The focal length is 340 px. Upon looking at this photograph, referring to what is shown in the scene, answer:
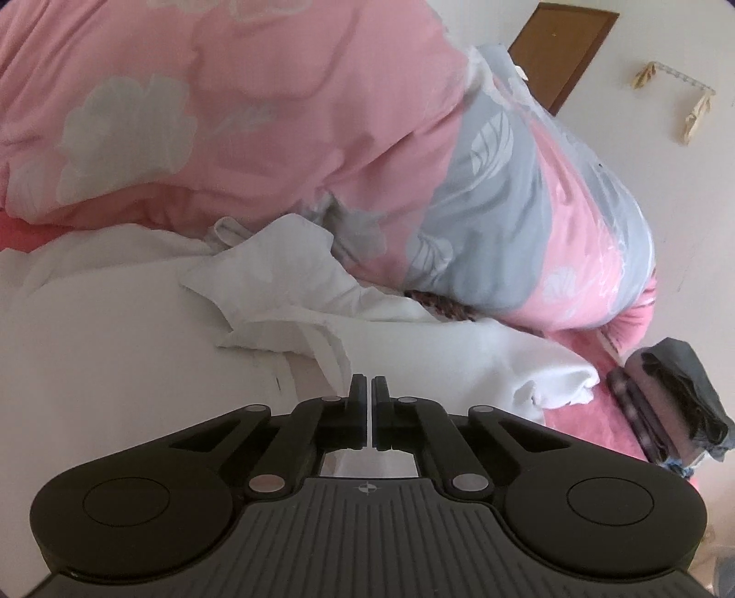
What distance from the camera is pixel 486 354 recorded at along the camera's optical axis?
0.28m

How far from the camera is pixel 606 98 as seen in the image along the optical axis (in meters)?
1.28

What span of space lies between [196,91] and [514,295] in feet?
1.06

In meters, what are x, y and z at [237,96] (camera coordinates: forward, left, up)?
(0.167, 0.078, 0.123)

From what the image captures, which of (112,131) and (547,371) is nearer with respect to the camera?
(112,131)

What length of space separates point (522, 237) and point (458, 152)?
0.10m

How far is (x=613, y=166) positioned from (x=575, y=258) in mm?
1503

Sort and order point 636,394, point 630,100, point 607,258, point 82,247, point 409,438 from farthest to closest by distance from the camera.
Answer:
point 630,100 → point 636,394 → point 607,258 → point 82,247 → point 409,438

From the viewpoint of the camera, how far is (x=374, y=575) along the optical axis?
0.125 ft

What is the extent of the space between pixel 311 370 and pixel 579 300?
1.093 feet

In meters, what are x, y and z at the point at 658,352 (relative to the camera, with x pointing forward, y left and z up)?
(0.381, -0.441, -0.074)

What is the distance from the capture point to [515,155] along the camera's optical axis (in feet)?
0.79

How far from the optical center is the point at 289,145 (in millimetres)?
209

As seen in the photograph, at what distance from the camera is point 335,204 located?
0.867 ft

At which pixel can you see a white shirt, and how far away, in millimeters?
(115, 368), 144 millimeters

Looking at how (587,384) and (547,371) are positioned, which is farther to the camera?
(587,384)

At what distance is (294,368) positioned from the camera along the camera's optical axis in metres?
0.21

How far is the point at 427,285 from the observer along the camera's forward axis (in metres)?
0.33
